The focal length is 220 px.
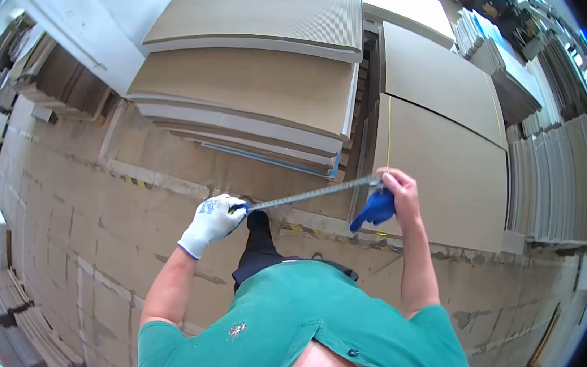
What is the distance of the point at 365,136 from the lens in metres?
1.294

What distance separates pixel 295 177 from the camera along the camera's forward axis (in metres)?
1.388

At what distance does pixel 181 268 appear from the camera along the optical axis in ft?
1.156

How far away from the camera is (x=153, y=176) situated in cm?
133.8

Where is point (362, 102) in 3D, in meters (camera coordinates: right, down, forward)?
(0.470, -0.540, 1.387)

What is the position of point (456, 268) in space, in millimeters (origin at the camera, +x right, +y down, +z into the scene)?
(1278, 646, 1292)

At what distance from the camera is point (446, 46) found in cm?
112.1

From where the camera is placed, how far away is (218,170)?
1.380 meters

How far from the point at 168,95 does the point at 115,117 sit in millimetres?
1246

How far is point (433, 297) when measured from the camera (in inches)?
13.61

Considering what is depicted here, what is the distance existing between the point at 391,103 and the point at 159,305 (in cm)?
114.6

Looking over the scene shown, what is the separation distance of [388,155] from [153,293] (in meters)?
0.981

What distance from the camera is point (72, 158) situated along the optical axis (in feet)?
4.091

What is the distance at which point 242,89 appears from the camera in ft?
2.225

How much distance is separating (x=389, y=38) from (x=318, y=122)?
0.882 meters

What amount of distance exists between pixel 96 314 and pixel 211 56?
1.969 metres

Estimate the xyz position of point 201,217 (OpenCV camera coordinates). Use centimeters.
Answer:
(-17.7, 6.6, 40.5)

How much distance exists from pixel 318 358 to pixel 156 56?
3.516 ft
